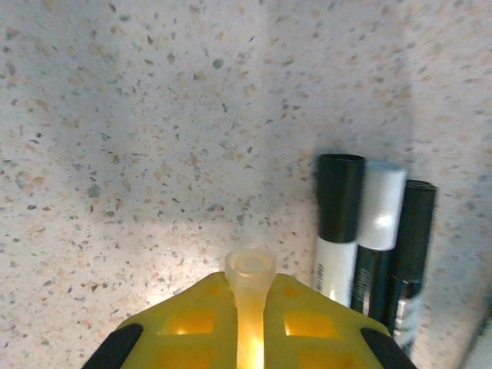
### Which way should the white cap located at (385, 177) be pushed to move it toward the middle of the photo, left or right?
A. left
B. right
A

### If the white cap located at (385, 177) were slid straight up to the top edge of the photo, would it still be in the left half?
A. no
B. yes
A

